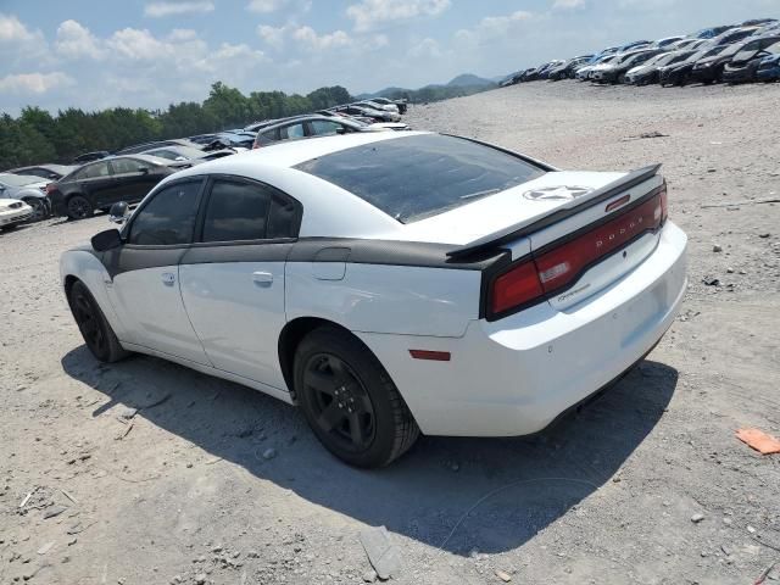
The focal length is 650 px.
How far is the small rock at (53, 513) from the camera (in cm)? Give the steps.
Opposite edges: (43, 515), (67, 508)
Physical size ≈ 13.3 cm
Size in the image = √((67 - 43)² + (515 - 508)²) = 25 px
Depth = focal length · physical size / size in the image = 650 · 13.3 / 25 = 345.8 cm
